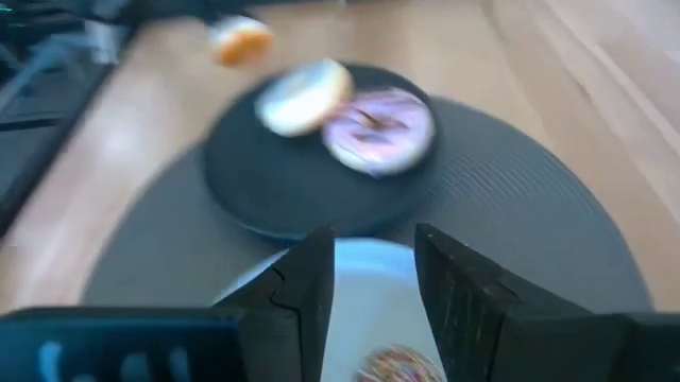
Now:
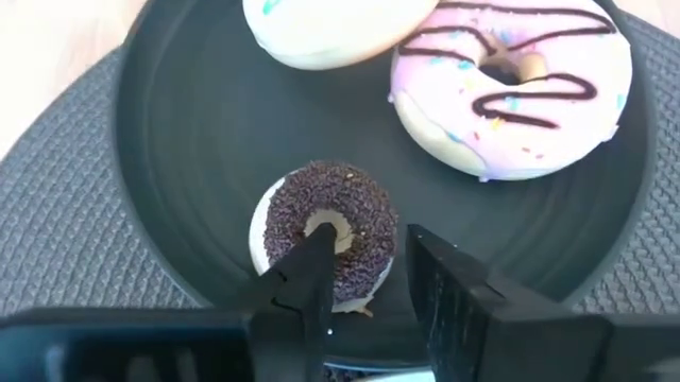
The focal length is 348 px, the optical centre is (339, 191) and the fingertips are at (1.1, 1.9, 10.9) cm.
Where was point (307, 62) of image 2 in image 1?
[288, 132]
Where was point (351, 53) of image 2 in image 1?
[305, 125]
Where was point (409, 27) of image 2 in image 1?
[331, 111]
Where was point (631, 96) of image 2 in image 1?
[436, 133]
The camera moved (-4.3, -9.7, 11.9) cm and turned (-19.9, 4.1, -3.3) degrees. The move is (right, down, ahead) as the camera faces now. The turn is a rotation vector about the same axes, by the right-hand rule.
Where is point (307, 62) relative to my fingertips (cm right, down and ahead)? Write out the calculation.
Match in image 1: (288, 132)
Lens distortion: small
Without the rotation = (288, 132) rotated by (19.9, -4.1, 3.3) degrees = (261, -12)
Parallax in y = -12 - 62 = -74 px
Pixels from centre = -12 - 191 = -203 px
Depth = (focal length · move down - pixels from centre · move ahead) / parallax = (348 · (-9.7) - (-203) · 11.9) / (-74) = (-3375.6 - (-2415.7)) / (-74) = -959.9 / (-74) = 13.0 cm
Right of the camera = (x - centre x) · depth / focal length = (307 - 339) · 13.0 / 348 = -1.2 cm
Down from the camera = (y - centre y) · depth / focal length = (62 - 191) · 13.0 / 348 = -4.8 cm
From the fingertips = (right, down, depth) - fingertips = (-1.2, -4.8, 13.0) - (1.1, 1.9, 10.9) = (-2.3, -6.7, 2.1) cm
Between the fingers? no
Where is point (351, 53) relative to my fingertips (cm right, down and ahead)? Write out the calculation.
Match in image 1: (305, 125)
Lens distortion: small
Without the rotation = (305, 125) rotated by (19.9, -4.1, 3.3) degrees = (281, -20)
Parallax in y = -20 - 53 = -73 px
Pixels from centre = -20 - 191 = -211 px
Depth = (focal length · move down - pixels from centre · move ahead) / parallax = (348 · (-9.7) - (-211) · 11.9) / (-73) = (-3375.6 - (-2510.9)) / (-73) = -864.7 / (-73) = 11.8 cm
Right of the camera = (x - centre x) · depth / focal length = (351 - 339) · 11.8 / 348 = 0.4 cm
Down from the camera = (y - centre y) · depth / focal length = (53 - 191) · 11.8 / 348 = -4.7 cm
From the fingertips = (right, down, depth) - fingertips = (0.4, -4.7, 11.8) - (1.1, 1.9, 10.9) = (-0.7, -6.6, 0.9) cm
Between the fingers? no
